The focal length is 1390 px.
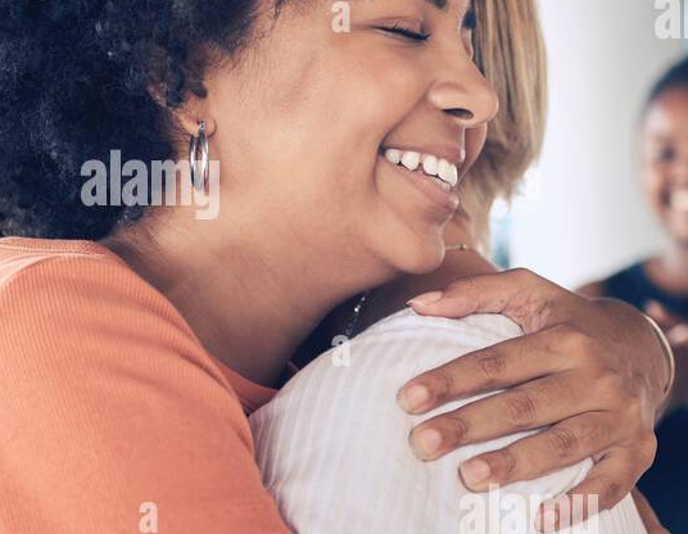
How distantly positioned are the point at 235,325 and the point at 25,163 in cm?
23

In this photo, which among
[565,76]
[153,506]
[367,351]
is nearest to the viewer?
[153,506]

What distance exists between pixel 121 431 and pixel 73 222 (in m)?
0.39

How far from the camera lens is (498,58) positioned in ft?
4.27

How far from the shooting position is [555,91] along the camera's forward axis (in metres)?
4.96

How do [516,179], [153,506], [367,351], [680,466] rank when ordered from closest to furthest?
[153,506] → [367,351] → [516,179] → [680,466]

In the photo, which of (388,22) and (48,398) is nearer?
(48,398)

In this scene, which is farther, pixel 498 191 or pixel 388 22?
pixel 498 191

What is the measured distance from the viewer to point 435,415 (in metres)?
0.83

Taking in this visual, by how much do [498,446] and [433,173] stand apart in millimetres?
277

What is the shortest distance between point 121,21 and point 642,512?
0.54 meters

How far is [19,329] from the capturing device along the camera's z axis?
761 mm

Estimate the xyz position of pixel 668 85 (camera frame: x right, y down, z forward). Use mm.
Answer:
(586, -333, 2641)

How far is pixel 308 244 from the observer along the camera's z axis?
1034 mm

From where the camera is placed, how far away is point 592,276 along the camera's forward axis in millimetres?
4944

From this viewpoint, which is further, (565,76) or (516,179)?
(565,76)

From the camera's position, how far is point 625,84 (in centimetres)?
488

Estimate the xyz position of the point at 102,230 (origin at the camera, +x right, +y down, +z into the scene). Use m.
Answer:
(-0.19, -0.03, 1.08)

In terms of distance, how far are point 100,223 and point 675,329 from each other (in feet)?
4.56

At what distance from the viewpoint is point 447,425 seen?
0.81m

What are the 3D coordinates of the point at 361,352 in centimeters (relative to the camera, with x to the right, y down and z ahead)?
(1, 5, 86)

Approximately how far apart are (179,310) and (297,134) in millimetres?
153

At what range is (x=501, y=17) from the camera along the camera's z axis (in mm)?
1302
